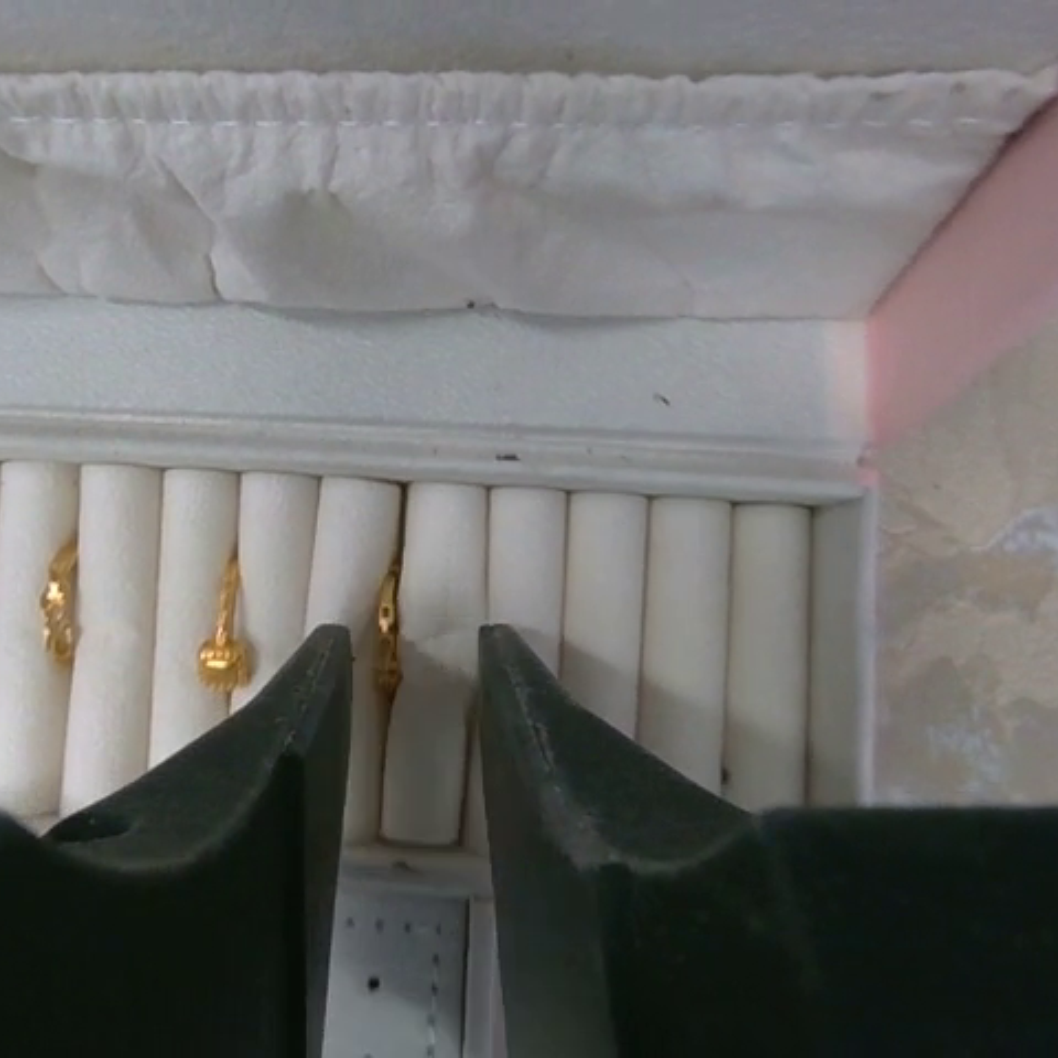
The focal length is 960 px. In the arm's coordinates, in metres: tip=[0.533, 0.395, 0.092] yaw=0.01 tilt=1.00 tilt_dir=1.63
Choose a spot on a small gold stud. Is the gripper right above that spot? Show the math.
Small gold stud: at (228, 660)
Where the gripper would land: (414, 642)
Gap right in the picture ≈ -0.030 m
Gap up in the picture ≈ -0.003 m
Picture right, in the arm's axes = (cos(yaw), sin(yaw)) = (cos(0.01), sin(0.01)) = (1.000, 0.010)
Picture up, in the arm's axes = (-sin(yaw), cos(yaw)) = (-0.010, 1.000)
Move = gap right * picture right + gap up * picture up = -0.030 * (1.000, 0.010) + (-0.003) * (-0.010, 1.000) = (-0.030, -0.003) m
Goal = tip + move = (0.533, 0.395) + (-0.030, -0.003) = (0.503, 0.392) m
Distance to move = sqrt((-0.030)^2 + (-0.003)^2) = 0.030 m
Lined up (within 0.02 m)? 0.030 >= 0.02, so no
